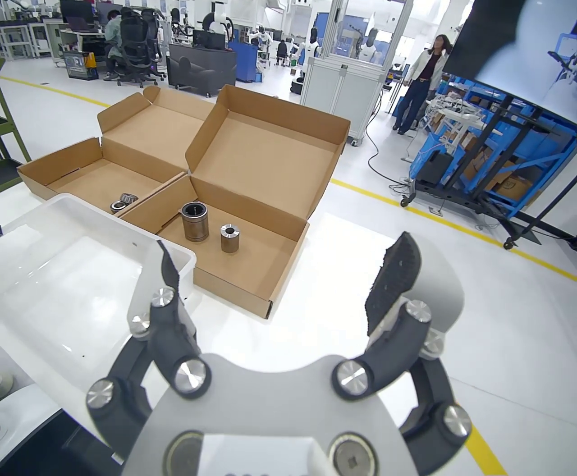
pixel [67, 399] depth: 0.25 metres
farther from viewpoint pixel [180, 233] vs pixel [451, 296]: pixel [180, 233]
camera-nearest of pixel [354, 214] and pixel [434, 200]: pixel [354, 214]
pixel [344, 155] camera range: 2.49 metres
pixel [498, 290] z-depth: 1.33 metres
